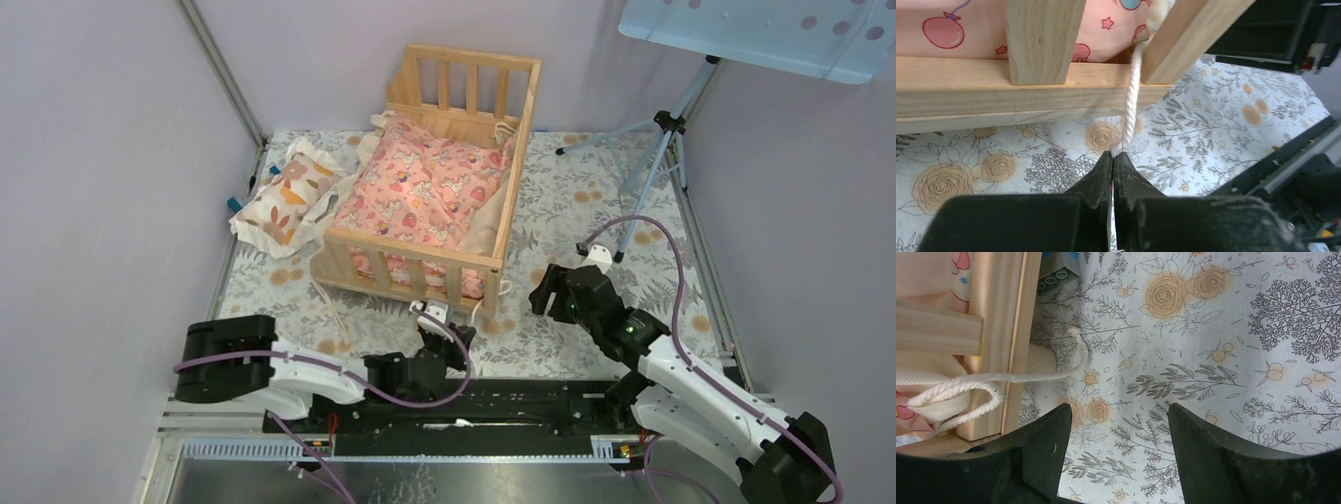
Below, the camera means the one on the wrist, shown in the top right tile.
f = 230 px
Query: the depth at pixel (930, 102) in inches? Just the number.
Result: 4
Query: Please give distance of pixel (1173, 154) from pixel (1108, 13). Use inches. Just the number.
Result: 8
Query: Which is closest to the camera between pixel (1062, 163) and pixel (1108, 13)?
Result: pixel (1108, 13)
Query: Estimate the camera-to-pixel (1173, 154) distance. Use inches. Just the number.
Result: 11
